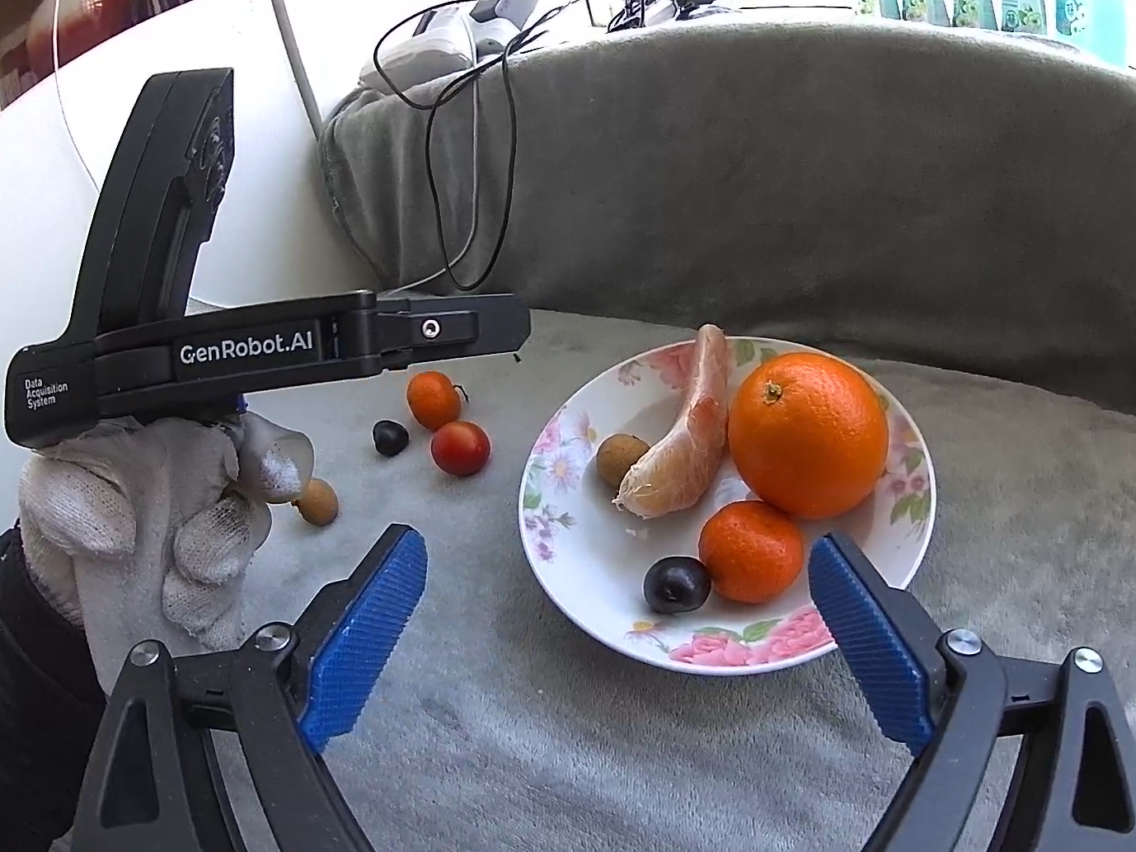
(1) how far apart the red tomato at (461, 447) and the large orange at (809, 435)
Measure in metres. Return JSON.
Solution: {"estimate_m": 0.183}
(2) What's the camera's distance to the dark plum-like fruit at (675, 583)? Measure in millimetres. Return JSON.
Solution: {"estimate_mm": 172}
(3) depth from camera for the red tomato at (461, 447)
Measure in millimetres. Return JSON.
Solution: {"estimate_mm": 268}
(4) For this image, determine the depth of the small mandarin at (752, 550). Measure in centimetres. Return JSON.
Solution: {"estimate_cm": 17.2}
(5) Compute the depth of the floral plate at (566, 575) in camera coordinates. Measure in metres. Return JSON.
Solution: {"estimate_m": 0.189}
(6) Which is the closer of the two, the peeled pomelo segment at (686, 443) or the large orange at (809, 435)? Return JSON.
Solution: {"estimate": "large orange"}
